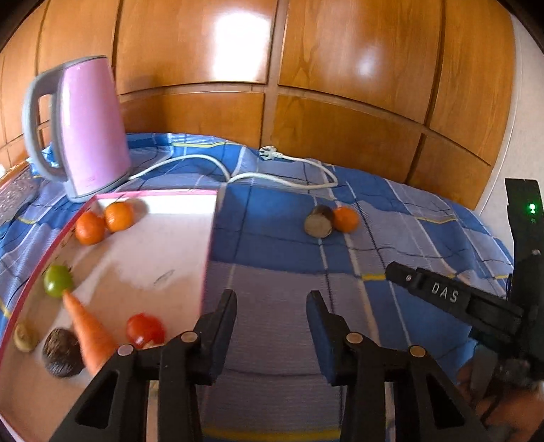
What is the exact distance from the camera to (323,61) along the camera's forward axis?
1.158ft

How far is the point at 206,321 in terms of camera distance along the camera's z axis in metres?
0.08

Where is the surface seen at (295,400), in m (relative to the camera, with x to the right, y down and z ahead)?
(0.017, 0.119, 0.109)

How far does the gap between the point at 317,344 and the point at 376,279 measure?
16.7 centimetres

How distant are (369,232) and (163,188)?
0.999 feet

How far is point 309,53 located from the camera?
34.4 centimetres

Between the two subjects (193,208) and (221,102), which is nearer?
(193,208)

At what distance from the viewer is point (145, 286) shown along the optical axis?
16.4cm

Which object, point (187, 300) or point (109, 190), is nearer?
point (187, 300)

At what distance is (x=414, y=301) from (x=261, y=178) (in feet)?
0.88

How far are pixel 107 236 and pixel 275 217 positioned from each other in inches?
8.57

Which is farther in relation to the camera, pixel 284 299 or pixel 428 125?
pixel 428 125

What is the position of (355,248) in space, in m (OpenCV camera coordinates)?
(0.105, 0.033, 0.258)

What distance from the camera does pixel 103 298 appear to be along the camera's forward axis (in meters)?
0.14

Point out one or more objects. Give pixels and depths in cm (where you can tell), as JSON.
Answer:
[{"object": "dark cut cylinder", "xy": [319, 222], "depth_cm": 25.4}, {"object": "red tomato", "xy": [145, 330], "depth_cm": 11.2}, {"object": "green fruit", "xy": [58, 280]}, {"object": "pink-rimmed box", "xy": [206, 236]}, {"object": "dark round fruit", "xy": [62, 353]}, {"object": "pink kettle", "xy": [85, 130]}]

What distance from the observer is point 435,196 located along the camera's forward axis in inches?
18.22

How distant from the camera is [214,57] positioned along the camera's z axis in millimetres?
347

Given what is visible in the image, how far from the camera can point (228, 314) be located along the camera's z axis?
92 mm
